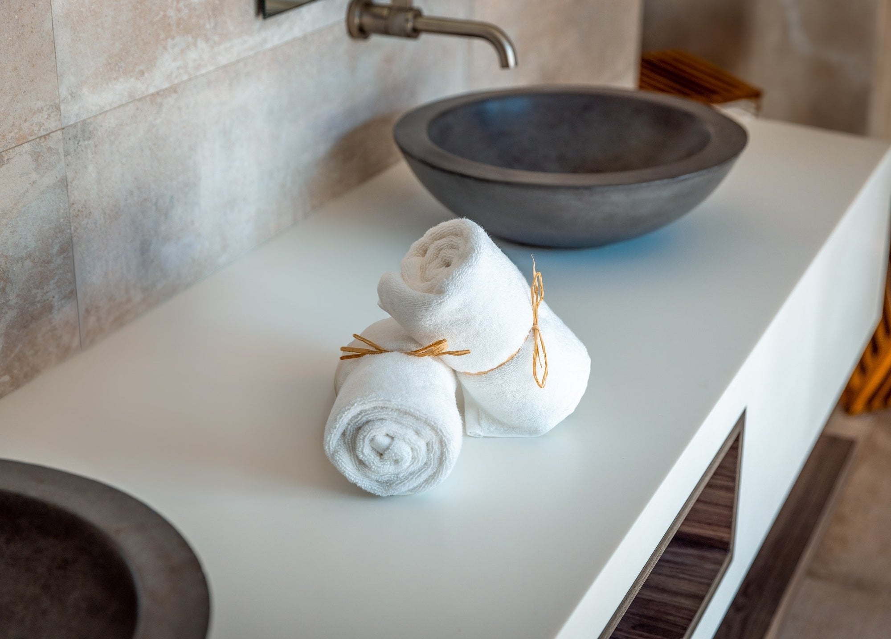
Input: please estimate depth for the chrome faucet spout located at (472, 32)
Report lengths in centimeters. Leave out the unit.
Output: 184.0
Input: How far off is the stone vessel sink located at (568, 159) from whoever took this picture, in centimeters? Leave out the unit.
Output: 199.5
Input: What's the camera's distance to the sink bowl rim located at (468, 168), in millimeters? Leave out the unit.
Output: 1715
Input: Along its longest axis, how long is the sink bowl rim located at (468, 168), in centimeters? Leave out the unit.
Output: 40.9
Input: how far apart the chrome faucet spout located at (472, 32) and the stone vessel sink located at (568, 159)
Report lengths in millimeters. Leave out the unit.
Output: 244
